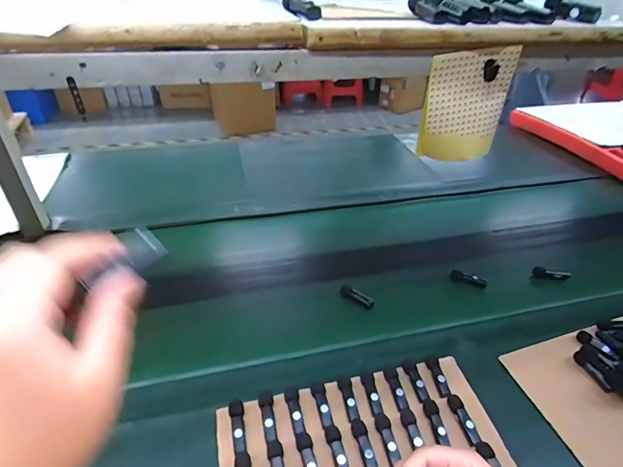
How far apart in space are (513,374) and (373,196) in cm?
57.6

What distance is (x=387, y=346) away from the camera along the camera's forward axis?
63.3cm

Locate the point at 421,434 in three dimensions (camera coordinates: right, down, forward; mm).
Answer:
(139, 253, 511)

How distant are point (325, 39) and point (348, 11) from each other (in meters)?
0.158

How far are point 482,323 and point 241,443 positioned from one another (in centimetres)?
44.5

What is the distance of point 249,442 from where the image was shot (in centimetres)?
50.7

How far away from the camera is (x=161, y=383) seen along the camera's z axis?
0.567 metres

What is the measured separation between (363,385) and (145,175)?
112.6 centimetres

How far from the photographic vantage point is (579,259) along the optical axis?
3.068 ft

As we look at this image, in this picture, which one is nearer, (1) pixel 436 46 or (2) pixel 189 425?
(1) pixel 436 46

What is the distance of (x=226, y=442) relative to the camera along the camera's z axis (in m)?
0.506

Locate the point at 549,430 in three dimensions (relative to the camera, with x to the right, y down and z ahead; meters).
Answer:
(0.313, 0.258, 0.526)

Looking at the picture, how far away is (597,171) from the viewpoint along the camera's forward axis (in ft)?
3.622

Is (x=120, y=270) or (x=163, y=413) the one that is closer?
(x=120, y=270)

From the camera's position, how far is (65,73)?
34.7cm

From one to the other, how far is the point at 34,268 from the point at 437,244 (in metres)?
0.722

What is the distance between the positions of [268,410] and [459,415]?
0.249m

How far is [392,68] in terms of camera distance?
412 millimetres

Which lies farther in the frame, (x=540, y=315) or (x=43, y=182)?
(x=43, y=182)

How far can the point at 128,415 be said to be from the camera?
53.1 centimetres

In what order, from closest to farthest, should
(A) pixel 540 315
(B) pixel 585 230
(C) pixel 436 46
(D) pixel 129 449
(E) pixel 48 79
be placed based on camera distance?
(E) pixel 48 79
(C) pixel 436 46
(D) pixel 129 449
(A) pixel 540 315
(B) pixel 585 230

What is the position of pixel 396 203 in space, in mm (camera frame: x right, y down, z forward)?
(218, -76, 1047)

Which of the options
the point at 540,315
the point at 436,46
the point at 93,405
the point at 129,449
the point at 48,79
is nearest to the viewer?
the point at 93,405
